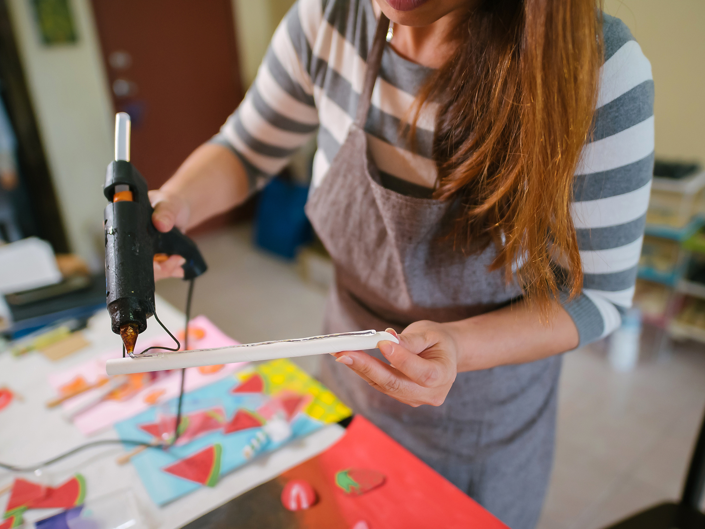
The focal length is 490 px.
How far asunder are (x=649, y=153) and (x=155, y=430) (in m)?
0.73

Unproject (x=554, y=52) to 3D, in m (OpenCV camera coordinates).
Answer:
(0.18, -0.19, 0.45)

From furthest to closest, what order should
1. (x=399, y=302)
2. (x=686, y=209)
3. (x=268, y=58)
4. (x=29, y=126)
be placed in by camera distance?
(x=29, y=126), (x=686, y=209), (x=268, y=58), (x=399, y=302)

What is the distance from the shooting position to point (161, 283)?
2.32m

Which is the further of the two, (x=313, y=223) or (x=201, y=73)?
(x=201, y=73)

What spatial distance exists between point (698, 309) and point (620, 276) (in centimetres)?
178

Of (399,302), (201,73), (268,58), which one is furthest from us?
(201,73)

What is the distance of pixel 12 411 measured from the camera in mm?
766

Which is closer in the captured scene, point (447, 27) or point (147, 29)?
point (447, 27)

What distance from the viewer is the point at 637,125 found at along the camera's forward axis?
51cm

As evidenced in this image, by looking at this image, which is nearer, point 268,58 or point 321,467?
point 321,467

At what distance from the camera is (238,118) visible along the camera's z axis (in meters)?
0.87

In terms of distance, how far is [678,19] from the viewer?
1.79 meters

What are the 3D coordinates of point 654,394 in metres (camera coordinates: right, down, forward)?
(1.14, 0.49, 1.86)

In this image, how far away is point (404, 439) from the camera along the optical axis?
0.77 meters

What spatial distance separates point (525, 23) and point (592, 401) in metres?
1.72

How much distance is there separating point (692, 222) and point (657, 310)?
37 cm

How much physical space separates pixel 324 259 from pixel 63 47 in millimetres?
1707

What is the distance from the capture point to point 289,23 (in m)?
0.78

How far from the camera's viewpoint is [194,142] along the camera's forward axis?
3195 mm

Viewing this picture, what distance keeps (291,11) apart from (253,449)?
0.68m

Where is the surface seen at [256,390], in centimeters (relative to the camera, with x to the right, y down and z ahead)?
(-15, 20, 79)

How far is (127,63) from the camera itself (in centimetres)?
280
